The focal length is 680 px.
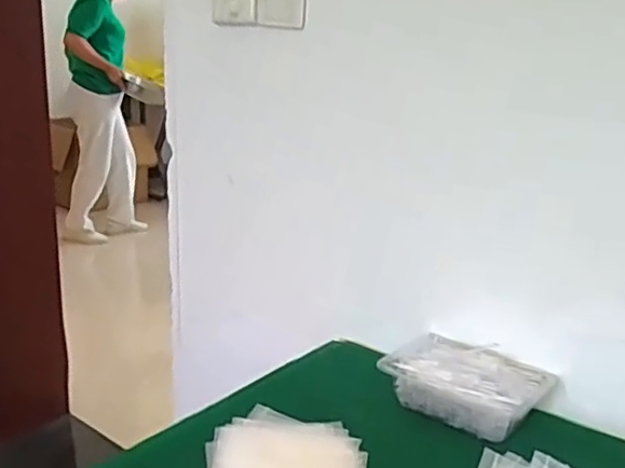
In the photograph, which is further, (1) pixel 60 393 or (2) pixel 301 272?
(1) pixel 60 393

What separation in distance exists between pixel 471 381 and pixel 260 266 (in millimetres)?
390

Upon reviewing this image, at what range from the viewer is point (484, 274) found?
91.0cm

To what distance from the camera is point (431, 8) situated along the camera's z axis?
904 mm

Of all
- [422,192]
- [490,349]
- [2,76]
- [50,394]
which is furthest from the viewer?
[50,394]

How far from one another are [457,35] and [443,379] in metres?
0.455

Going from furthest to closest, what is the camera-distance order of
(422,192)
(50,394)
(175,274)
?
(50,394) → (175,274) → (422,192)

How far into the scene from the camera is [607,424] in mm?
802

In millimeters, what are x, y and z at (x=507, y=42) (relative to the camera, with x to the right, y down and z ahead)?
(255, -250, 887)

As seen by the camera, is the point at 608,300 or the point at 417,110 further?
the point at 417,110

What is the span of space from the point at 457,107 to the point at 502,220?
0.165 meters

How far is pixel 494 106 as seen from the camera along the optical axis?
90.7cm

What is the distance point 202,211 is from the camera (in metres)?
1.079

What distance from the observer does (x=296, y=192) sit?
989 mm

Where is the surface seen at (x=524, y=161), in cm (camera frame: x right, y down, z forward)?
(28.0, -9.6, 90.0)

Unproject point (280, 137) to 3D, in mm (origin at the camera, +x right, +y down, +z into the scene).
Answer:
(-46, -138, 977)

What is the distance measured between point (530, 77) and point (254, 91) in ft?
1.246

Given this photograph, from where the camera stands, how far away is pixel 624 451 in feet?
2.586

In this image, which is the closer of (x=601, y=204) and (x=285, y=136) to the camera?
(x=601, y=204)

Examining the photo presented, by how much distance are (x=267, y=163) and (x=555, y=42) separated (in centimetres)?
42.0

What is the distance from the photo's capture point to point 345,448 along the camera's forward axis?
0.649 meters

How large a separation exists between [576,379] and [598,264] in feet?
0.476

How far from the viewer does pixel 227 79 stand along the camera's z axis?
1004mm
